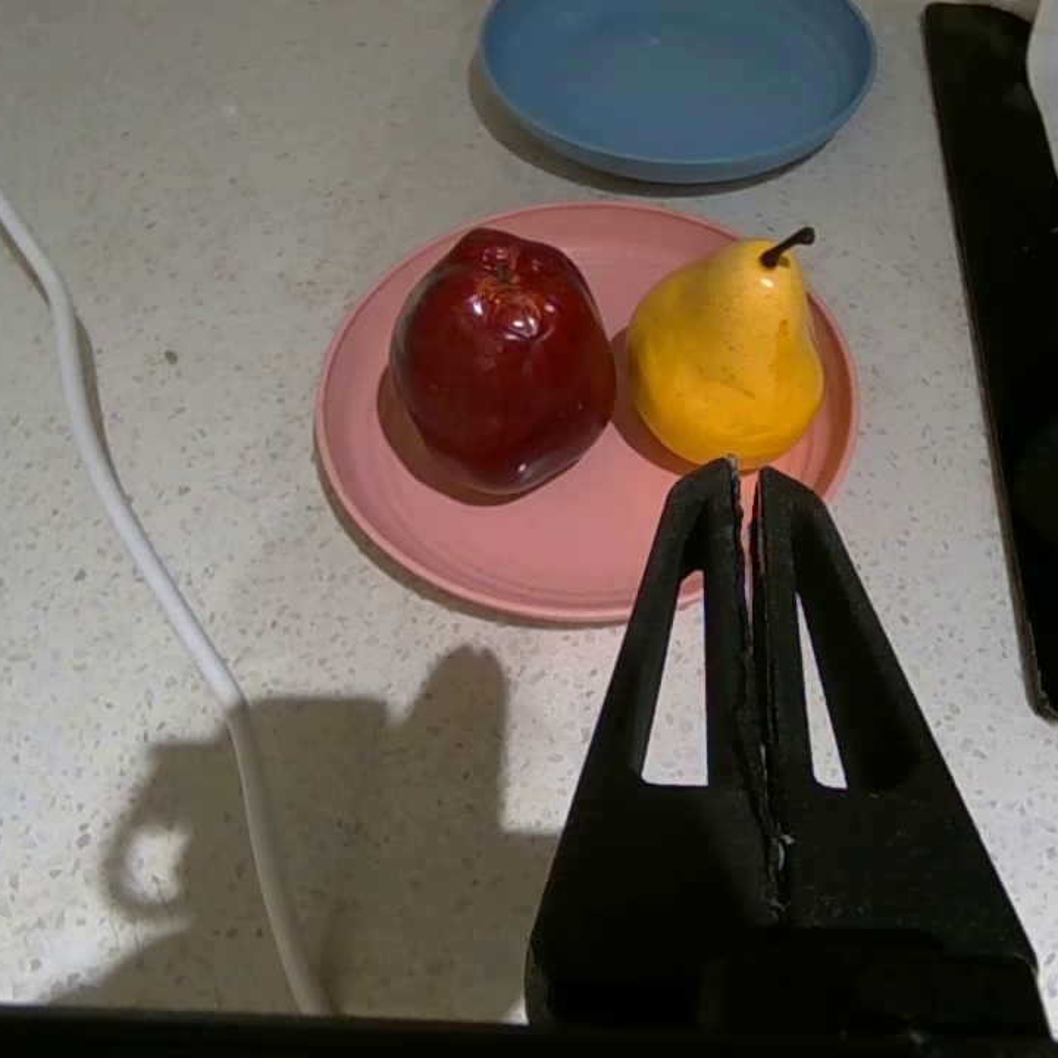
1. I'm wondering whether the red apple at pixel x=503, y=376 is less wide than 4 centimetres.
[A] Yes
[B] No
B
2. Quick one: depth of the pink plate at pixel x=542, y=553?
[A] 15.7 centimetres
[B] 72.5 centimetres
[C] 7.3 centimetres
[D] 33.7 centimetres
D
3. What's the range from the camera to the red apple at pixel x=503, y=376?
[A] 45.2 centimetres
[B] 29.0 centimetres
B
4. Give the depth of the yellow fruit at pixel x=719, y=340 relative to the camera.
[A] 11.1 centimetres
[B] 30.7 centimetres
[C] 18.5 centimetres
B
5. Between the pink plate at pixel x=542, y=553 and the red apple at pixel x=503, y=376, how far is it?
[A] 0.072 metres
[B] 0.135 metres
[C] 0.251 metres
A
